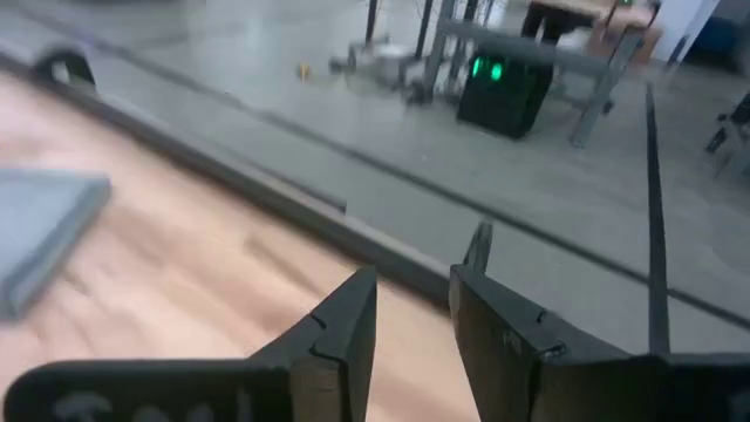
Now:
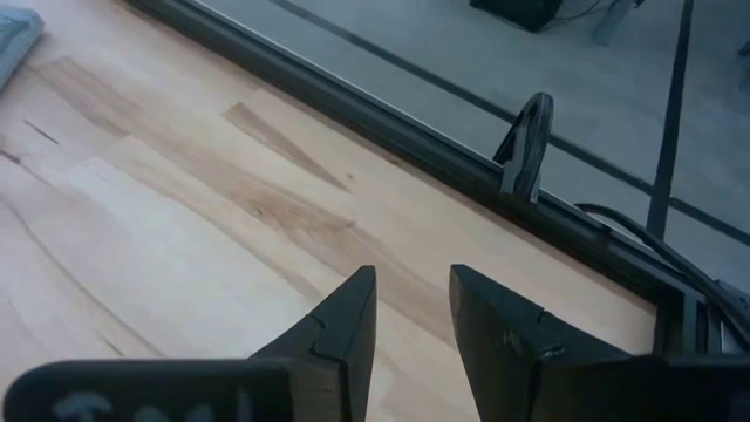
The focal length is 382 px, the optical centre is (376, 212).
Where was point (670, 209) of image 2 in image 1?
[670, 300]
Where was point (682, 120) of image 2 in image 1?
[666, 212]
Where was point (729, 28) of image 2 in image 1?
[691, 130]
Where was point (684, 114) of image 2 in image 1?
[667, 206]
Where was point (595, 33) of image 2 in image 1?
[572, 138]
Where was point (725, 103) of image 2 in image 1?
[703, 195]
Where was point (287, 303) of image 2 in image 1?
hidden
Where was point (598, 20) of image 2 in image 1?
[572, 127]
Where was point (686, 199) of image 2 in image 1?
[684, 290]
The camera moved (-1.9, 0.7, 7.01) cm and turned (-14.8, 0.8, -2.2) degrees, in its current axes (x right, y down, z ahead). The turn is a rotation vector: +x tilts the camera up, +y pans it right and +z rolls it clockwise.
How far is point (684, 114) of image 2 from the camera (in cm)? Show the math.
Same point in image 1: (667, 206)
Lens distortion: small
Without the rotation = (667, 206) rotated by (14.8, -0.8, 2.2) degrees = (670, 117)
Shift in x = 670 - 684 = -14 px
Pixels from centre = 670 - 376 = 294 px
Depth = (focal length * move right - pixels from centre * move ahead) / shift = (382 * (-1.9) - 294 * 7.01) / (-14) = (-725.8 - 2060.94) / (-14) = -2786.74 / (-14) = 199.1 cm
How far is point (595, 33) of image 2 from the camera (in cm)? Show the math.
Same point in image 1: (572, 138)
Lens distortion: small
Without the rotation = (572, 138) rotated by (14.8, -0.8, 2.2) degrees = (587, 37)
Shift in x = 587 - 595 = -8 px, too small to triangulate
Estimated depth ~ 233.3 cm
